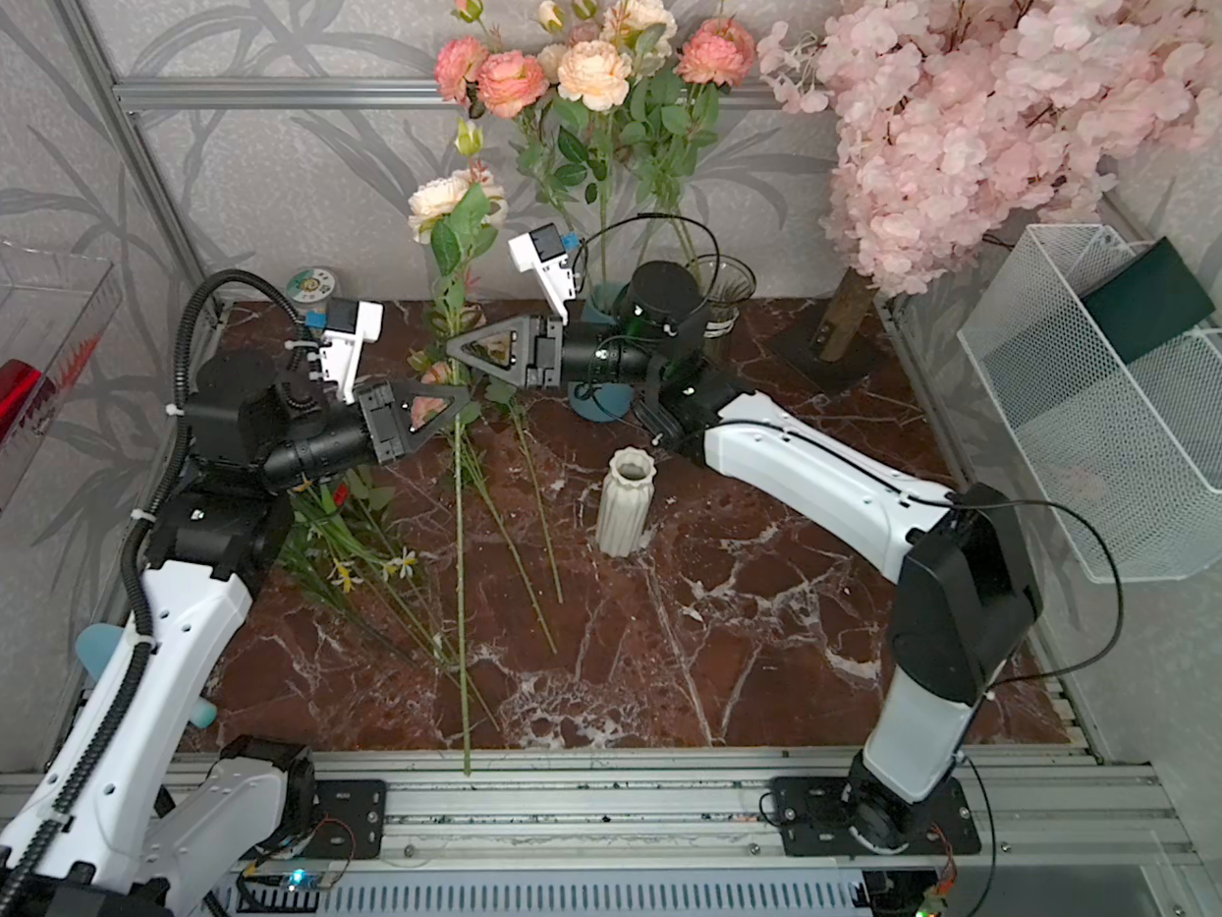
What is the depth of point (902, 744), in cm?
60.4
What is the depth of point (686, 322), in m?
0.577
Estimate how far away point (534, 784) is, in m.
0.782
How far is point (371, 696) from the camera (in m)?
0.834
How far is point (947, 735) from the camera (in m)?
0.559
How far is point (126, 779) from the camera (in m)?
0.410
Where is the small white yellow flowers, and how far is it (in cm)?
(339, 577), 85.4 cm
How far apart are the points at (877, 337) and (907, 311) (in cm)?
11.1
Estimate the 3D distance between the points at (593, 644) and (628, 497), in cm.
19.2
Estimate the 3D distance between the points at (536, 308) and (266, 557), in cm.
78.0
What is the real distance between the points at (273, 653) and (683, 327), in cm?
63.7
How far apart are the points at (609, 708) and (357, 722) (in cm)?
28.6
